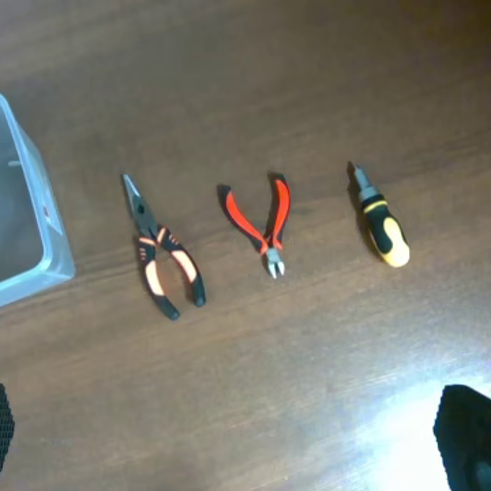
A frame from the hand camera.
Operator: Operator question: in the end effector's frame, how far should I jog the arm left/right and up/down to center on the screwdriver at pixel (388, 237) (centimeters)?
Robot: Move 16.5 cm right and 10.9 cm down.
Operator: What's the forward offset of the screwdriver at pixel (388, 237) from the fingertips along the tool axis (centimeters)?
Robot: That'd be 34.0 cm.
